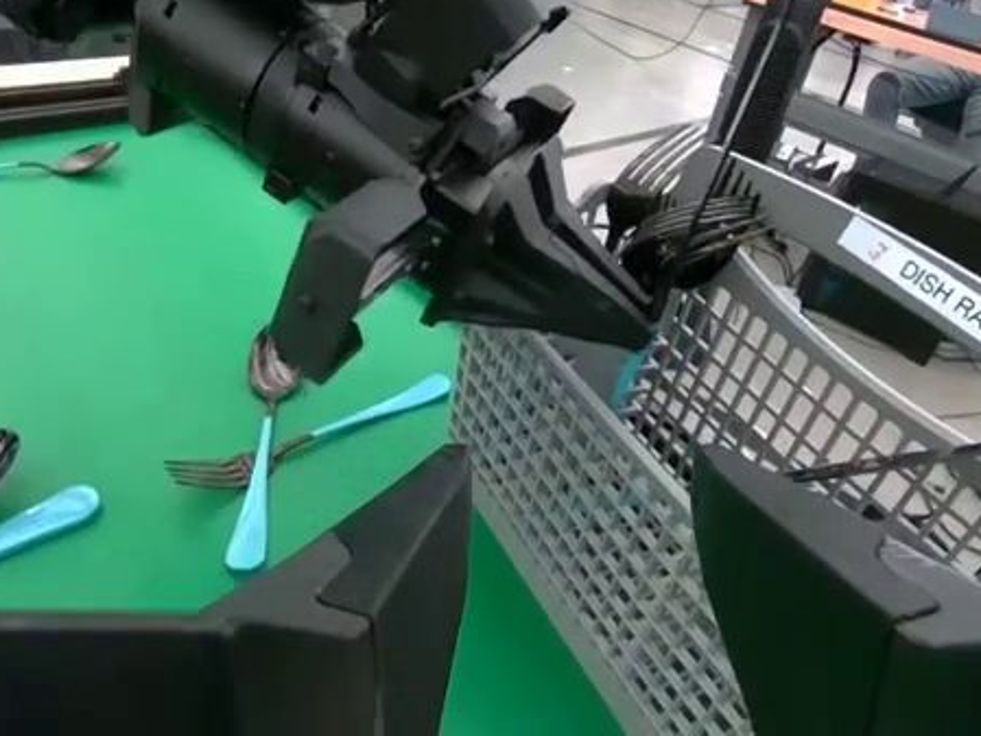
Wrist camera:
From the camera's angle, does the blue handle @ (247, 525) head right if it's pushed away from the light-blue utensil handle @ (73, 505)?

Yes.

Would the blue handle @ (247, 525) have to shift left in the image to move horizontally toward the light-blue utensil handle @ (73, 505)?

Yes.

